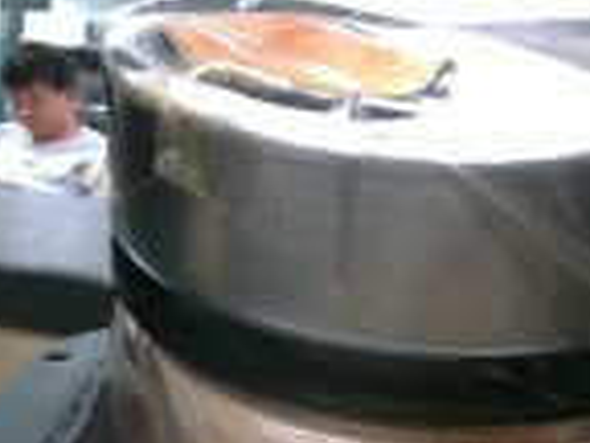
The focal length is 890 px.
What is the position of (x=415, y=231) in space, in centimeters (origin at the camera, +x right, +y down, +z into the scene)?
(0.8, 0.1, 6.3)

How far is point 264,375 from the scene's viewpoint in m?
0.07

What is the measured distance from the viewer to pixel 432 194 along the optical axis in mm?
62

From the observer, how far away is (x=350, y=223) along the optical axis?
0.06 metres

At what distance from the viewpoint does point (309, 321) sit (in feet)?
0.22

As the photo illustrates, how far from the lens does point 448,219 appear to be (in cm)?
6.2

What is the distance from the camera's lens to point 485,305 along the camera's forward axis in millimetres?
65

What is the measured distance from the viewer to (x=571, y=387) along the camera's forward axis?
0.07m

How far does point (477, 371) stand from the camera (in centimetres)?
6.6

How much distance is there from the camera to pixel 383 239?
0.208 feet
